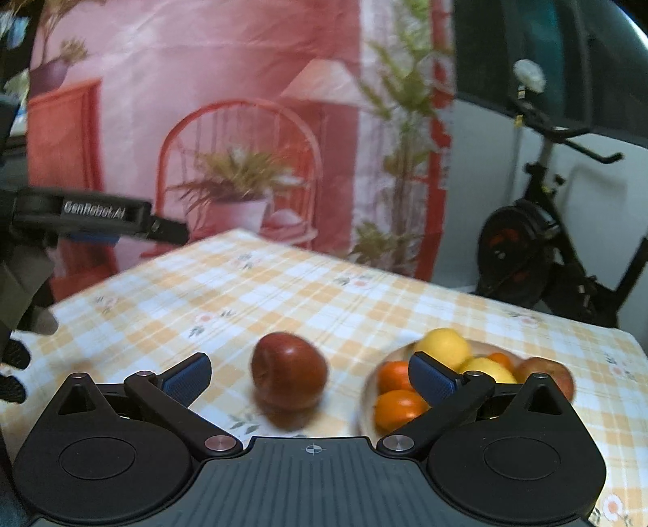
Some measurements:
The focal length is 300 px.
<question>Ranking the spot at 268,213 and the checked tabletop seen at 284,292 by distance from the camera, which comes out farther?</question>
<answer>the spot at 268,213</answer>
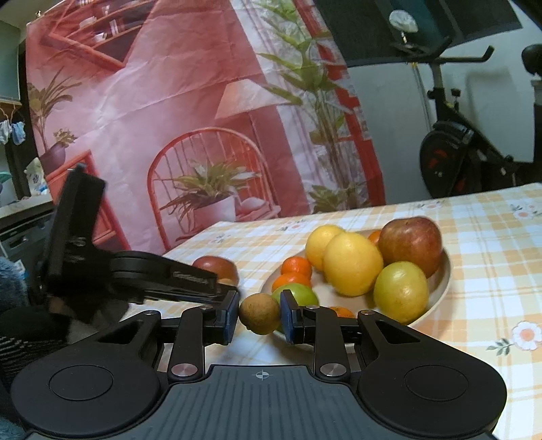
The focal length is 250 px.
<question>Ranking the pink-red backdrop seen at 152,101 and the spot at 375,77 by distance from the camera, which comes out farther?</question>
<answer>the spot at 375,77</answer>
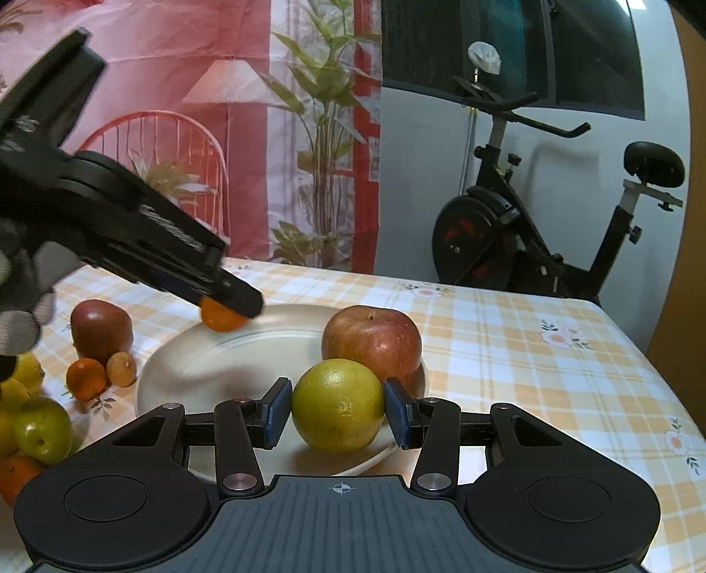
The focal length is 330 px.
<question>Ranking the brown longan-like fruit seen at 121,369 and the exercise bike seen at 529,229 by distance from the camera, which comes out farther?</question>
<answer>the exercise bike</answer>
